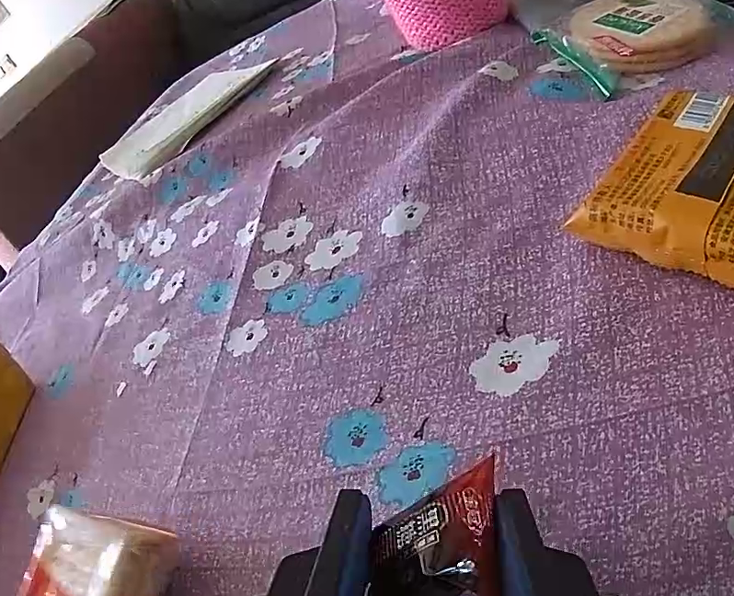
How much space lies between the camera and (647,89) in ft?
0.696

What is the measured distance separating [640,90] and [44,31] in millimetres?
2422

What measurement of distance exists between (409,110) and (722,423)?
22.1 cm

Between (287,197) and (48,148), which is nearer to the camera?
(287,197)

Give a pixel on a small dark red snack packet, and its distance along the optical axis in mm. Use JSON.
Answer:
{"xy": [431, 556], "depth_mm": 99}

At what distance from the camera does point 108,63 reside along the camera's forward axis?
4.720 feet

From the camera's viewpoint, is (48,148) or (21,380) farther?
(48,148)

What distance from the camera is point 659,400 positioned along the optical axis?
12.6 cm

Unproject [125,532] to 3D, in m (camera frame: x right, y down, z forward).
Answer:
(-0.075, 0.068, 0.150)

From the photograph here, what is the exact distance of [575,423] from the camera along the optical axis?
0.440 ft

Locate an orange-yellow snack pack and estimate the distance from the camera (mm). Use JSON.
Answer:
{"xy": [716, 189], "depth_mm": 137}

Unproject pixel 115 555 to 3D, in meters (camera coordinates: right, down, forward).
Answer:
(-0.077, 0.073, 0.144)

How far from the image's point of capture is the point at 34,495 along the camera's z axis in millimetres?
236

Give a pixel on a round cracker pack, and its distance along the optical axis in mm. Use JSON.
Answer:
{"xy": [638, 28], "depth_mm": 225}

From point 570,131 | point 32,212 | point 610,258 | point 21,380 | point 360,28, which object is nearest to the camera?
point 610,258

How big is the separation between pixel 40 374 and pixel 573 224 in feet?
1.054

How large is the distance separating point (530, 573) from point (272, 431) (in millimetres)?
120

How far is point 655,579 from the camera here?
99 millimetres

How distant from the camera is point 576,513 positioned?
0.389 feet

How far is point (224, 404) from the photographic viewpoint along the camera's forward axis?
0.677ft
